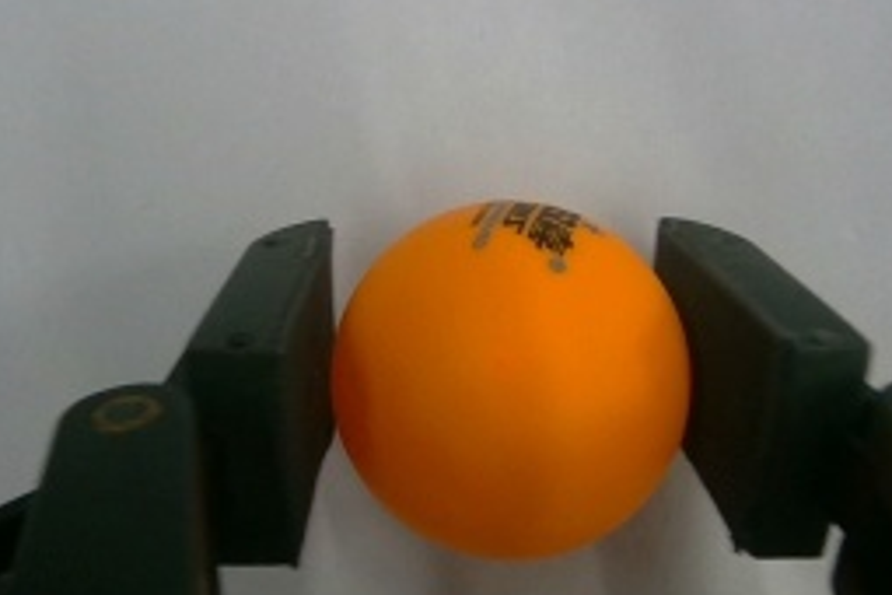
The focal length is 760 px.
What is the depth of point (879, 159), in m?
0.11
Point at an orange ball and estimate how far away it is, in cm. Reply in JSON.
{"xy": [512, 386], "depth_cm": 7.6}
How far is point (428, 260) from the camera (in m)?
0.08
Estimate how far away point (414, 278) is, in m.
0.08
